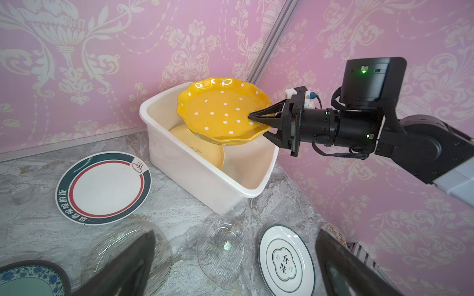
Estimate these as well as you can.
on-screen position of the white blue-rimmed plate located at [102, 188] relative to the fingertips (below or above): above
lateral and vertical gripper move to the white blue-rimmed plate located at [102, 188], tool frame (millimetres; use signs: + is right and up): -317, -181
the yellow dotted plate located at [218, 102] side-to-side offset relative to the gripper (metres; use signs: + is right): -0.03
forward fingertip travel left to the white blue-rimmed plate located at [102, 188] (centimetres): 26
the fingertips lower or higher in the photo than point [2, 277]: higher
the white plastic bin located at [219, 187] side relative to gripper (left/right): left
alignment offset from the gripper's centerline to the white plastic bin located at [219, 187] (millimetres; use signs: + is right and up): -32, -173
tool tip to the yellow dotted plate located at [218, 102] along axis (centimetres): 30
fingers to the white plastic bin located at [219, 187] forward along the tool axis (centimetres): 25
